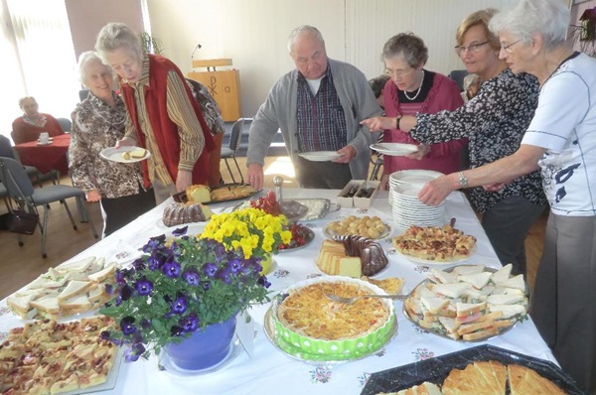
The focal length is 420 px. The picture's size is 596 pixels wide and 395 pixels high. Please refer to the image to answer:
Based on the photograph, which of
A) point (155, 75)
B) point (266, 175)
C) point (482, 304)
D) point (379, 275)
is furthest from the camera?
point (266, 175)

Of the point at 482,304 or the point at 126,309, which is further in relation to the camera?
the point at 482,304

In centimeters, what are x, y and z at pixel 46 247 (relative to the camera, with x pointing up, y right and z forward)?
(-47, -236, 394)

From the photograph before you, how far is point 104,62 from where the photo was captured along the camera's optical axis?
6.73 feet

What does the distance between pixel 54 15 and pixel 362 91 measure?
621cm

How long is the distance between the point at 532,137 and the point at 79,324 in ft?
4.82

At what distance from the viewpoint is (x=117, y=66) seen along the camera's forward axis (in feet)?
6.68

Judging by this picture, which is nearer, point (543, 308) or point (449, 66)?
point (543, 308)

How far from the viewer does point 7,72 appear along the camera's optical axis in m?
5.76

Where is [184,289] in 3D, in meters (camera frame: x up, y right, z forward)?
(-0.18, -0.23, 0.84)

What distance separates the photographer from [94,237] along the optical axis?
13.5 ft

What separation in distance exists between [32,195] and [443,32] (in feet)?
21.6

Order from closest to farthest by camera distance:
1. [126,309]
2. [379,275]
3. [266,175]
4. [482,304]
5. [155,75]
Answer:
[126,309], [482,304], [379,275], [155,75], [266,175]

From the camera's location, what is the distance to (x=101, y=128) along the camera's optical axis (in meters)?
2.40

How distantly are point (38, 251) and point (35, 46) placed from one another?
12.8 ft

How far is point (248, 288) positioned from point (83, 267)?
76 centimetres

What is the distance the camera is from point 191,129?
2117 mm

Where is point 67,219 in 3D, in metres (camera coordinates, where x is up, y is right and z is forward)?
(-0.25, -2.57, 4.68)

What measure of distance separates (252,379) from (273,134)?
1910 millimetres

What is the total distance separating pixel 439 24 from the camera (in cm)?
715

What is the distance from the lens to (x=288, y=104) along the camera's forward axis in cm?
254

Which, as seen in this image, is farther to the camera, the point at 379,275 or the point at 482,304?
the point at 379,275

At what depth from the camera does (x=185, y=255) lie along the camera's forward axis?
34.7 inches
